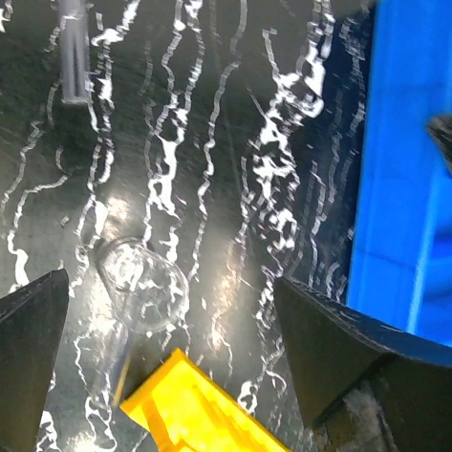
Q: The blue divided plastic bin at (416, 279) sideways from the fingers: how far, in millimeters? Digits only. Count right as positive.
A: 217
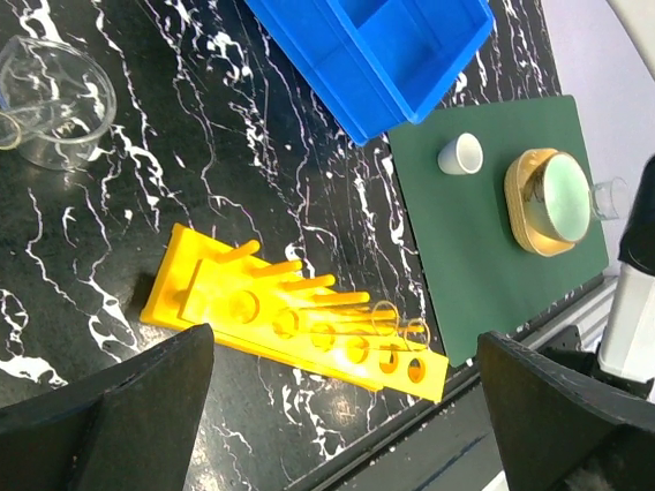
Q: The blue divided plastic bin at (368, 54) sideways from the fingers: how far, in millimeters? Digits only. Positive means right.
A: 12
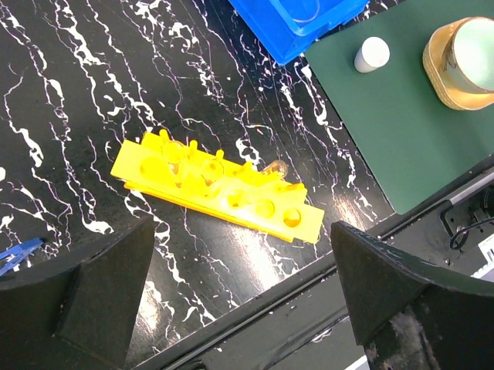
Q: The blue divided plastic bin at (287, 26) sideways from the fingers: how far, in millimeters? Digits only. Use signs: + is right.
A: 49
